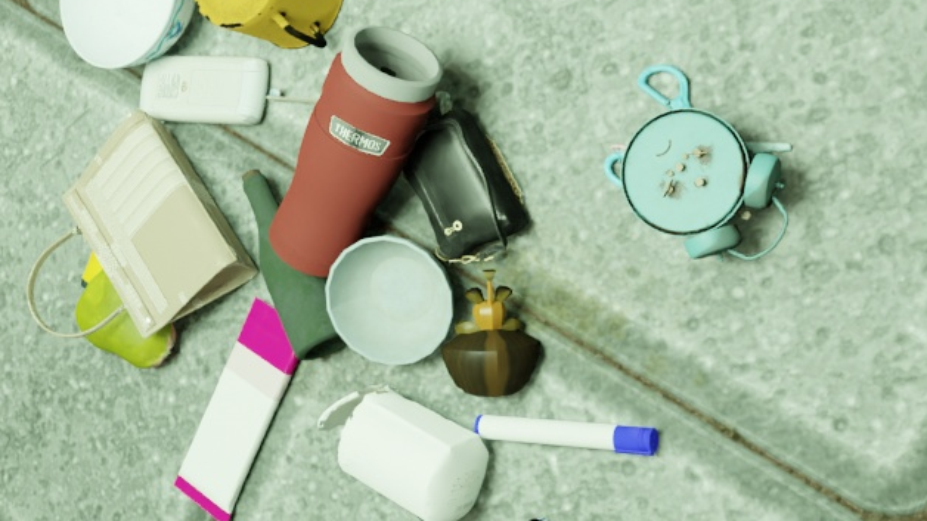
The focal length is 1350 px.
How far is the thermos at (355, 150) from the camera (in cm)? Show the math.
Edges: (410, 35), (289, 266)
Real size across the view ≈ 20.8 cm
Apparent size = √((410 - 289)² + (266 - 35)²) = 261 px
Distance from the camera = focal length · real size / apparent size = 1350 · 20.8 / 261 = 107.6 cm
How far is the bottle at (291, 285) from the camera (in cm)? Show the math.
Edges: (245, 171), (324, 347)
Real size across the view ≈ 16.5 cm
Apparent size = √((324 - 245)² + (347 - 171)²) = 193 px
Distance from the camera = focal length · real size / apparent size = 1350 · 16.5 / 193 = 115.4 cm
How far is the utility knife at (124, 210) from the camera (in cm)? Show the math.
Edges: (141, 113), (116, 288)
Real size across the view ≈ 16.9 cm
Apparent size = √((141 - 116)² + (288 - 113)²) = 177 px
Distance from the camera = focal length · real size / apparent size = 1350 · 16.9 / 177 = 128.9 cm
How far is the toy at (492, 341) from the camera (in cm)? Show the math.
Edges: (492, 270), (492, 396)
Real size across the view ≈ 9.7 cm
Apparent size = 396 - 270 = 126 px
Distance from the camera = focal length · real size / apparent size = 1350 · 9.7 / 126 = 103.9 cm
